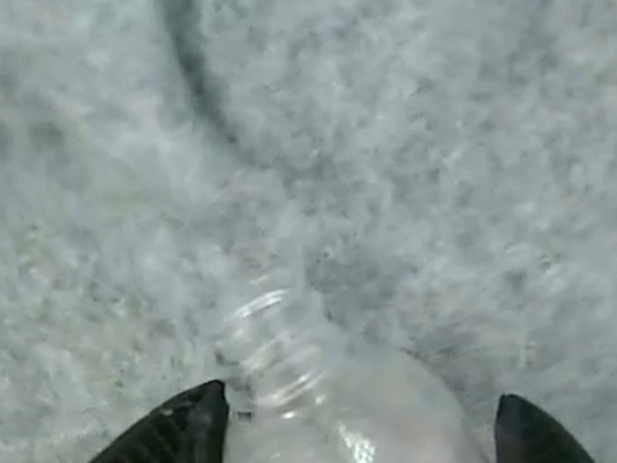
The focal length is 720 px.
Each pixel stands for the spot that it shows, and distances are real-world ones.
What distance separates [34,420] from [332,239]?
0.246 feet

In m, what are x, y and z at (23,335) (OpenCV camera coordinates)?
(-0.056, 0.021, 0.143)

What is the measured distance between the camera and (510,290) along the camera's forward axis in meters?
0.13

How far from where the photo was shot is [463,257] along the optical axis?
0.426 ft

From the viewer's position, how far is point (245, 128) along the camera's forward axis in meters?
0.13

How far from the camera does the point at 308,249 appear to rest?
13.3cm

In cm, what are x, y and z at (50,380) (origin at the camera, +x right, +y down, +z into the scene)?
(-5.2, 3.0, 14.6)

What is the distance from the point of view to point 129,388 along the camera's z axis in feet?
0.47

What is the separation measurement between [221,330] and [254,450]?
0.93 inches

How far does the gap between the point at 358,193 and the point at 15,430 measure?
0.09 m

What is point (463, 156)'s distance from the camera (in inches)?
4.87

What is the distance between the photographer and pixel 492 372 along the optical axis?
13.7 cm

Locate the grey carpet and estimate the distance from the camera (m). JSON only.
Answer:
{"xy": [563, 98], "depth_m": 0.119}

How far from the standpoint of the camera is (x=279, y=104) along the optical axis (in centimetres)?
12.5
